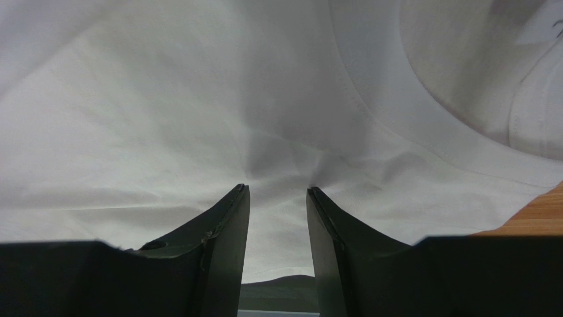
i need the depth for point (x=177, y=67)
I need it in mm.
I'd estimate 117 millimeters.
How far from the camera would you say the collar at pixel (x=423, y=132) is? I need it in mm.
129 millimeters from the camera.
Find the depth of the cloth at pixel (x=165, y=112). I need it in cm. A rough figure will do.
The camera is 14 centimeters from the cloth at pixel (x=165, y=112).
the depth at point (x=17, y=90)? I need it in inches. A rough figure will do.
The camera is 5 inches from point (x=17, y=90).
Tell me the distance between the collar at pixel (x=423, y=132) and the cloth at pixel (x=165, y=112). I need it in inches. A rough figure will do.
It's about 5 inches.
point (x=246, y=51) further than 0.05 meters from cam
yes
